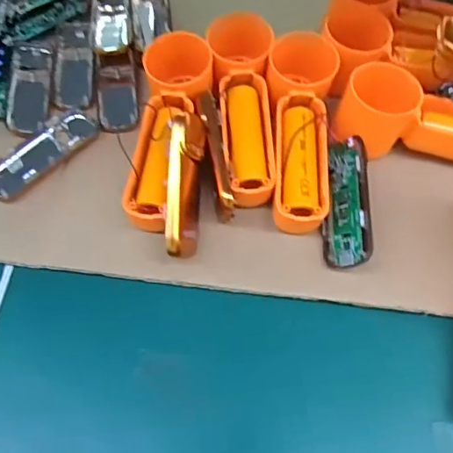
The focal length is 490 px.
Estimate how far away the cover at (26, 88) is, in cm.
35.2
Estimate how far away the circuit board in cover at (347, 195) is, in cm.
29.1
